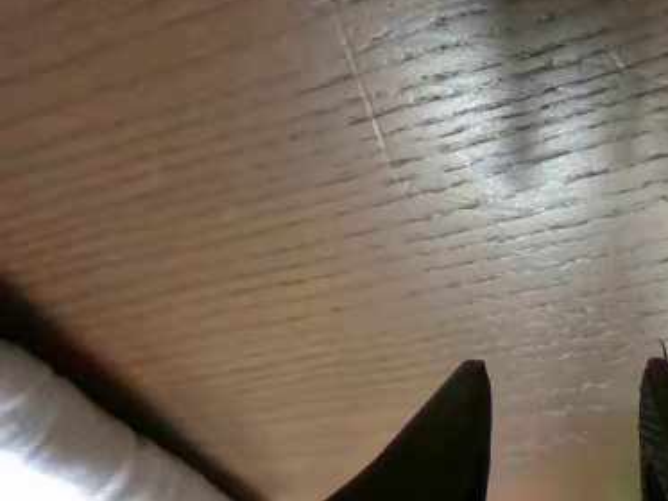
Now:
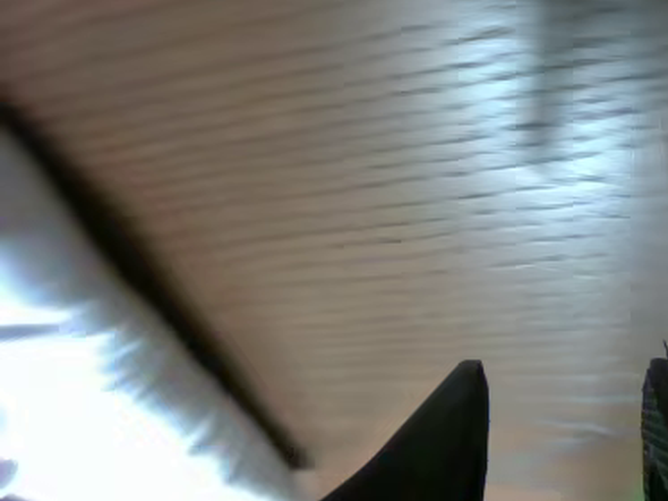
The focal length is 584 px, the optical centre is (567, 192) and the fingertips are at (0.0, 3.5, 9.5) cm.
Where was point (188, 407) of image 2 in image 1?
[96, 459]
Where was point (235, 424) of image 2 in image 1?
[160, 472]
